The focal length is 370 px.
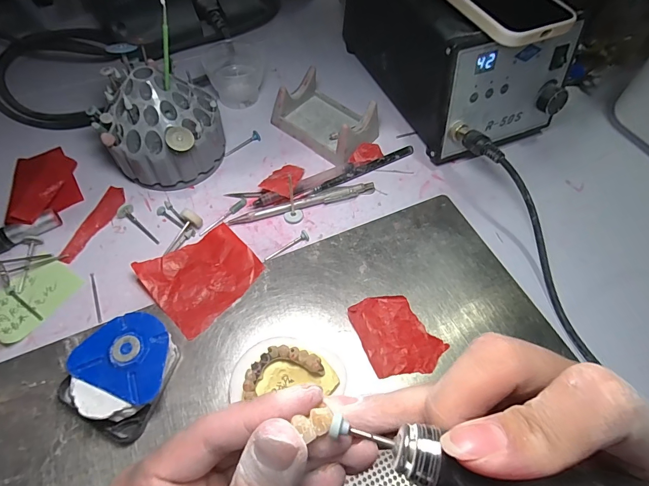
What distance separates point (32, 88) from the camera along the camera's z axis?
0.384 metres

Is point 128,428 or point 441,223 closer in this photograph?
point 128,428

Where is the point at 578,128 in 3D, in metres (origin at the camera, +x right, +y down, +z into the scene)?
(0.277, -0.126, 0.410)

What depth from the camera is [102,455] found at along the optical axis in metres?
0.231

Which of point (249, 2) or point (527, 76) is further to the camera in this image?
point (249, 2)

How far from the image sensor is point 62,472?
22.6cm

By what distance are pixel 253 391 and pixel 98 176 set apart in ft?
0.853

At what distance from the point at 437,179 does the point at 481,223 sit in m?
0.060

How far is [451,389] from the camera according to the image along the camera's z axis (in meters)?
0.126

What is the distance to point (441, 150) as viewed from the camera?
0.356 m

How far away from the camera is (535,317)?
0.299m

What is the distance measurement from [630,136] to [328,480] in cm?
47.7

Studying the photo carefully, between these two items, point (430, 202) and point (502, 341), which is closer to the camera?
point (502, 341)

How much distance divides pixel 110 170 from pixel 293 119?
18.9cm

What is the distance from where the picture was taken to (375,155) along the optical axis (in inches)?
14.51

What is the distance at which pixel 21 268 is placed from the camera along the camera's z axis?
0.291m

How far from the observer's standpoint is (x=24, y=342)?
0.862 ft

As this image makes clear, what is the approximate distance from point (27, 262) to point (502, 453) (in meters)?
0.354

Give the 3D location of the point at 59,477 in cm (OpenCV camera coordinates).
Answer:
(-16.7, 14.7, 22.5)

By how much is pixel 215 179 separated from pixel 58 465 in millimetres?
247

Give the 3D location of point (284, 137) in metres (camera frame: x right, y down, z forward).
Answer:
(-0.043, -0.111, 0.383)

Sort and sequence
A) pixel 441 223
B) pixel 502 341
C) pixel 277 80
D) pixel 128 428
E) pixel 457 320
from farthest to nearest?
pixel 277 80
pixel 441 223
pixel 457 320
pixel 128 428
pixel 502 341

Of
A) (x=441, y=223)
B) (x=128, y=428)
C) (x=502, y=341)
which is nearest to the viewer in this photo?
(x=502, y=341)
